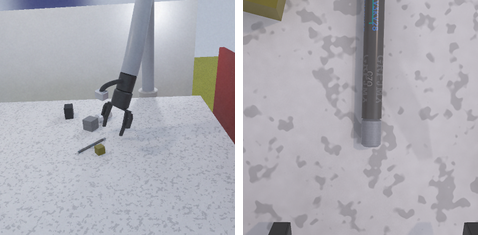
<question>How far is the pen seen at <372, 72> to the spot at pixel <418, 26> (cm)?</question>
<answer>About 3.2 cm, straight-line.</answer>
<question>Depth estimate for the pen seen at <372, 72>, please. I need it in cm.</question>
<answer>The pen seen at <372, 72> sits about 14.5 cm away.</answer>
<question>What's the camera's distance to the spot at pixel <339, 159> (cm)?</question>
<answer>That's 15.4 cm.</answer>
